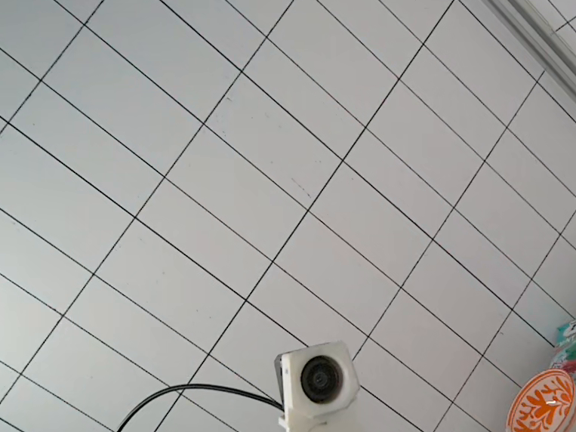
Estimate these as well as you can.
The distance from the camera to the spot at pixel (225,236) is 711mm.
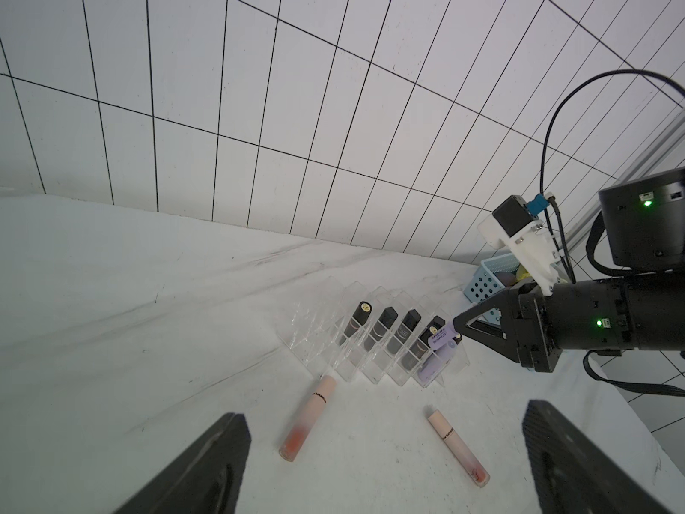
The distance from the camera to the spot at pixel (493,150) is 532mm.
